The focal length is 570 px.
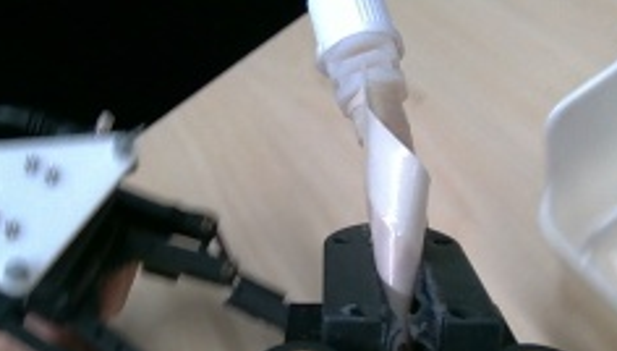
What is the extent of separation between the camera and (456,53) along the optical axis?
15.42 inches

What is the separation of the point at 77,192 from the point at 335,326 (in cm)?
14.5

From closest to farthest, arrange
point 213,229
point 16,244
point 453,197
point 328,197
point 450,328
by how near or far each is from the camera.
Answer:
point 450,328, point 16,244, point 213,229, point 453,197, point 328,197

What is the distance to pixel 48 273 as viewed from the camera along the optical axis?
0.713ft

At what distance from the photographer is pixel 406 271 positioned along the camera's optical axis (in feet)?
0.290

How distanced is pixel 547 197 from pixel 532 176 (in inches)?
2.91

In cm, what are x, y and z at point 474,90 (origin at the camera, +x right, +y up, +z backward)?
(10.6, 5.4, -36.5)

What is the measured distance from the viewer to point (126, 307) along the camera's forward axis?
1.228ft

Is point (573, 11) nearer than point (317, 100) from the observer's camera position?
Yes

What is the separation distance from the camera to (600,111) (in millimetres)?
224

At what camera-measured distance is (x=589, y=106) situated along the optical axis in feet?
0.722

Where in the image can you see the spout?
(390, 200)

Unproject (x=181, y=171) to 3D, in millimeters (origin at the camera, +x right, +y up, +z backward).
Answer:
(-95, 2, -435)

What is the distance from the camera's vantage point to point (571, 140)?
22.7 centimetres

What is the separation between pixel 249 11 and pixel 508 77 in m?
0.311

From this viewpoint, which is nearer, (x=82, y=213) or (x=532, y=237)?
(x=82, y=213)

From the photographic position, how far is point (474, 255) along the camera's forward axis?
295 mm

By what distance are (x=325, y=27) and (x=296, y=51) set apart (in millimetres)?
344
